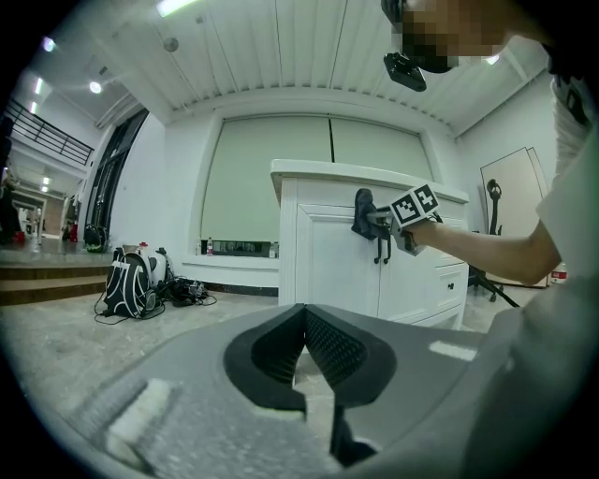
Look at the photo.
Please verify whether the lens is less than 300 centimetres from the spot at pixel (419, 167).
Yep
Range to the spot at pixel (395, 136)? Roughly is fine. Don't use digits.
One hundred seventy-five centimetres
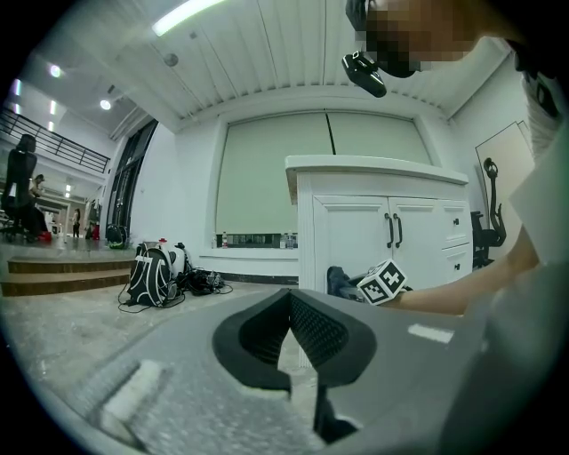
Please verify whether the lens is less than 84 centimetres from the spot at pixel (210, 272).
Nope
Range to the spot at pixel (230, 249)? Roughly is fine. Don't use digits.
One hundred forty-eight centimetres
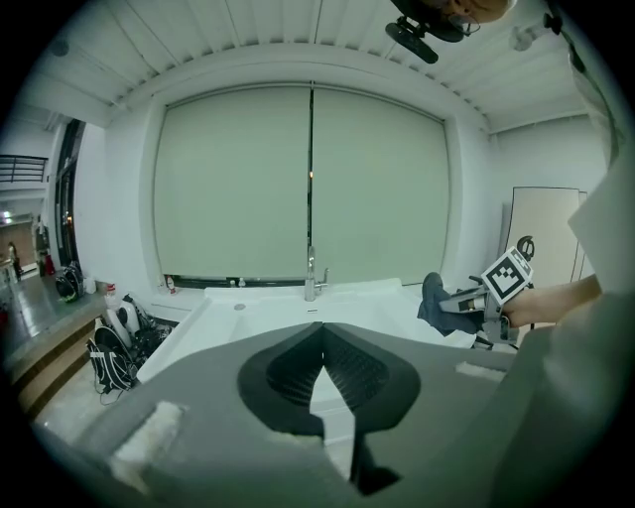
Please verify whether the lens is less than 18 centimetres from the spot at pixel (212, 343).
Nope
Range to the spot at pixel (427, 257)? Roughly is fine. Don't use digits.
One hundred fifty-one centimetres
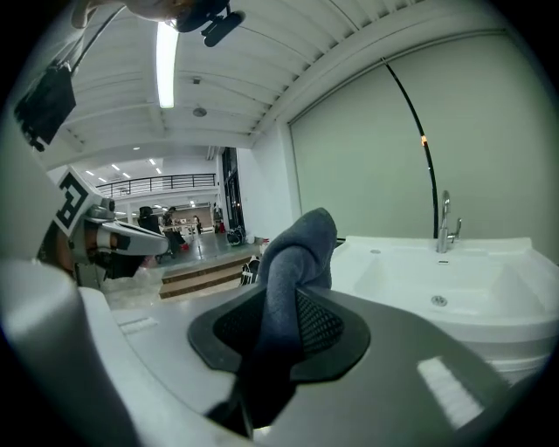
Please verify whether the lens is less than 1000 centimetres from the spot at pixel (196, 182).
Yep
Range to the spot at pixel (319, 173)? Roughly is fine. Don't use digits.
One hundred sixty-seven centimetres
